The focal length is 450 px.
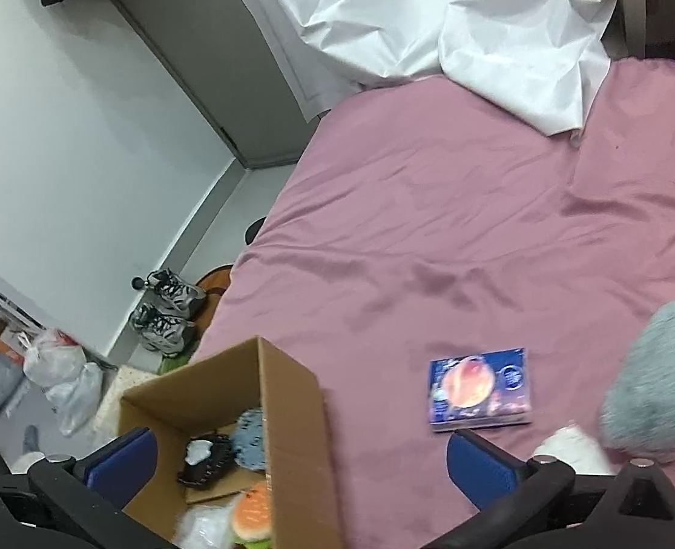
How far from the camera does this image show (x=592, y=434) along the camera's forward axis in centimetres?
23.2

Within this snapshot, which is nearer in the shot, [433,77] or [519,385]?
[519,385]

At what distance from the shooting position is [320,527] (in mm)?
240

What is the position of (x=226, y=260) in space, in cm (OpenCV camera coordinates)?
(-33.6, -4.6, 135.2)

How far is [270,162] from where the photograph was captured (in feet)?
5.233

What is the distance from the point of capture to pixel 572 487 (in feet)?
0.255

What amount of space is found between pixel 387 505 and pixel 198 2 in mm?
1329

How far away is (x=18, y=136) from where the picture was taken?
964mm

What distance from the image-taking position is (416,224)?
0.419m

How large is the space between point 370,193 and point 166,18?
1.145 meters

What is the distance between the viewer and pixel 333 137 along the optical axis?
59.4 centimetres

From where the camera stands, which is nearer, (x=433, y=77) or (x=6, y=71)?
(x=433, y=77)

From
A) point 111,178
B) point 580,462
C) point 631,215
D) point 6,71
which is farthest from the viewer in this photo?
point 111,178

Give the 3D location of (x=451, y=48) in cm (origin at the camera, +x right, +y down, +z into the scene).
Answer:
(16.0, -31.2, 55.3)

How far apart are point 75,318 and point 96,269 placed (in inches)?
6.26

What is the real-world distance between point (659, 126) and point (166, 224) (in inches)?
53.89

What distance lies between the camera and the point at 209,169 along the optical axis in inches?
60.72

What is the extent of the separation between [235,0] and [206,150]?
1.933 feet

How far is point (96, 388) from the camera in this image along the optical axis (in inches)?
45.98

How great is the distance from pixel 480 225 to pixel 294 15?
0.449 meters

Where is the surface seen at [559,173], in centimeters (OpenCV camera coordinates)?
(20.5, -9.7, 37.7)

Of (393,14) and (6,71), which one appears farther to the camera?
(6,71)

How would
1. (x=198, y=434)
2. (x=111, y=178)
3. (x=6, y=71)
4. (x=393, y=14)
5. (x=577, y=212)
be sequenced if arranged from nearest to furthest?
(x=577, y=212) < (x=198, y=434) < (x=393, y=14) < (x=6, y=71) < (x=111, y=178)
